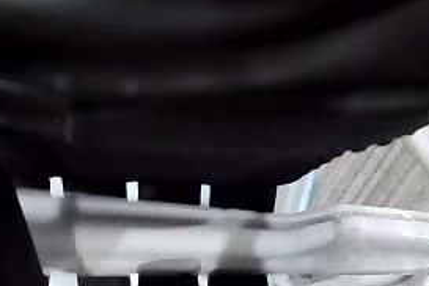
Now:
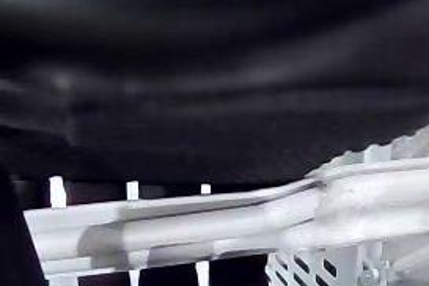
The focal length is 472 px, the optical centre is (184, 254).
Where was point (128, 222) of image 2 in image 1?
moved
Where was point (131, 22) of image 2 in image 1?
on the gripper
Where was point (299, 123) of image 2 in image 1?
on the gripper
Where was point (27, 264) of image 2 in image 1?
on the gripper
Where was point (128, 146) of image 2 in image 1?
on the gripper
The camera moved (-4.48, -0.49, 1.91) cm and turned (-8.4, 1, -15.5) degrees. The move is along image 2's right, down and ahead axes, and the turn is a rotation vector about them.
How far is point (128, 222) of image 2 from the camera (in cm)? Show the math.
Match in image 1: it moved, so can't triangulate
Estimated depth ~ 8.6 cm
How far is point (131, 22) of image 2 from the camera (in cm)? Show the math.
Match in image 1: it moves with the camera, so can't triangulate
Estimated depth ~ 4.5 cm
